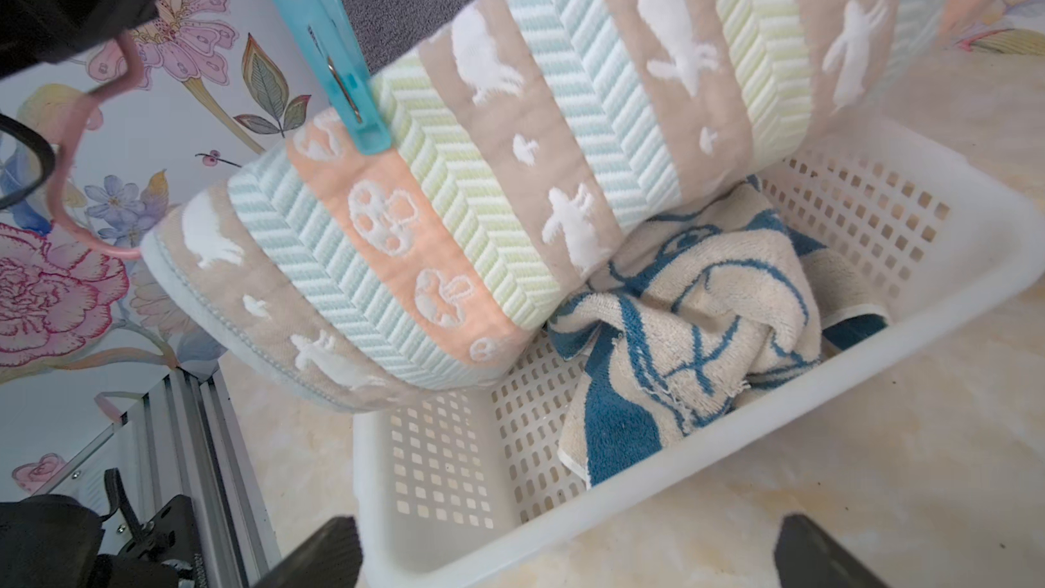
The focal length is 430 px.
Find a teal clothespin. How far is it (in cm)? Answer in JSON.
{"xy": [313, 11], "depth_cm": 14.1}
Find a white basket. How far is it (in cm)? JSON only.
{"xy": [462, 477], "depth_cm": 28.5}
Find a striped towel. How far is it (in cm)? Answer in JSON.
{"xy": [698, 319], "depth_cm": 21.9}
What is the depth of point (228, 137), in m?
0.520
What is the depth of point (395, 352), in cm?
18.1
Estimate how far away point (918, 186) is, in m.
0.233
